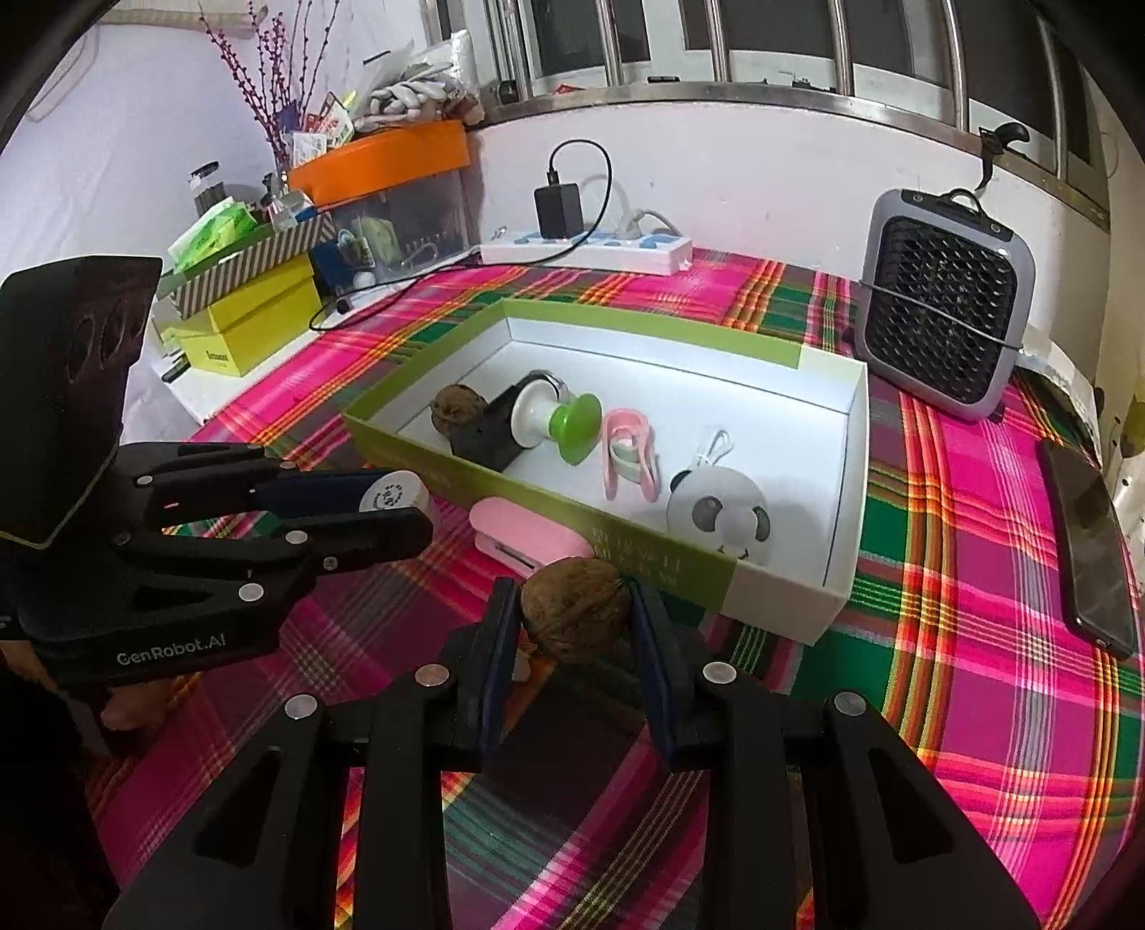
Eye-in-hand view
Input: Give the depth of the walnut at (578, 601) relative to the camera.
1. 0.11 m 2. 0.21 m
Output: 1
Input: Across, is the walnut at (578, 601) bigger than 0.04 m?
1. No 2. Yes
Output: 1
